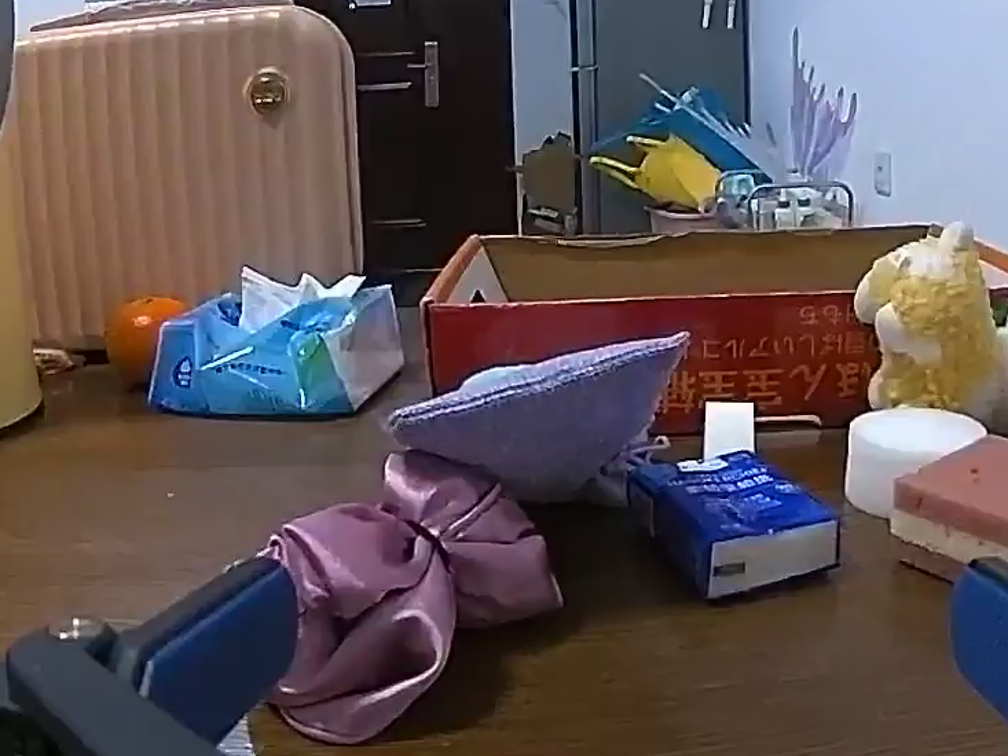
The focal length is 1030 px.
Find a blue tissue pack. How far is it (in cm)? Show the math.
Pixel: (743, 528)
Edges: (651, 534), (837, 514)
Size in pixels = √((837 - 651)² + (534 - 514)²) = 187 px
Physical size ≈ 6.8 cm
Depth = focal length × physical size / size in pixels = 1030 × 6.8 / 187 = 37.5 cm
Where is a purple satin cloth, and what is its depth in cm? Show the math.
Pixel: (444, 547)
Edges: (328, 507), (442, 669)
Size in pixels = √((442 - 328)² + (669 - 507)²) = 198 px
Physical size ≈ 5.5 cm
Depth = focal length × physical size / size in pixels = 1030 × 5.5 / 198 = 28.6 cm
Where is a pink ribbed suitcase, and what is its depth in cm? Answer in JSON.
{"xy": [178, 131], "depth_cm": 63.9}
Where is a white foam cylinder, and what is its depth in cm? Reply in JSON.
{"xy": [889, 441], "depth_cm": 40.7}
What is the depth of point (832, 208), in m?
2.299
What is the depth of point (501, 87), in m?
4.934
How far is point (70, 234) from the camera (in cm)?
64.0
